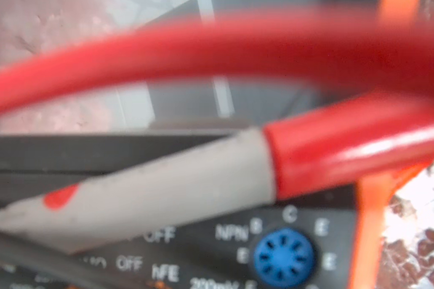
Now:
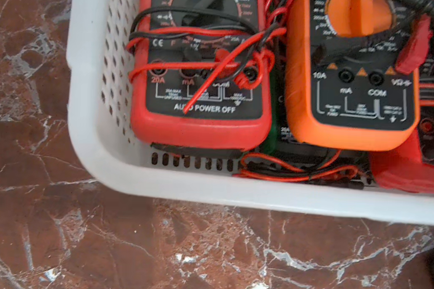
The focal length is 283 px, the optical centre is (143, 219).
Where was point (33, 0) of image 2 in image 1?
out of view
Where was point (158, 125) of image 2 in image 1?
out of view
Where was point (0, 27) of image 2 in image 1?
out of view
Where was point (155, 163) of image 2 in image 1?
out of view
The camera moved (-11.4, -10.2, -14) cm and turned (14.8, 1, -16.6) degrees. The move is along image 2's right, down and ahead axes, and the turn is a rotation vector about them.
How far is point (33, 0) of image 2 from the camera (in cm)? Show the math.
In image 1: out of view, so can't triangulate
Depth by eye ~ 27.0 cm
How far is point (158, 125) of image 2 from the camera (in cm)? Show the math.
In image 1: out of view, so can't triangulate
Depth by eye ~ 16.9 cm
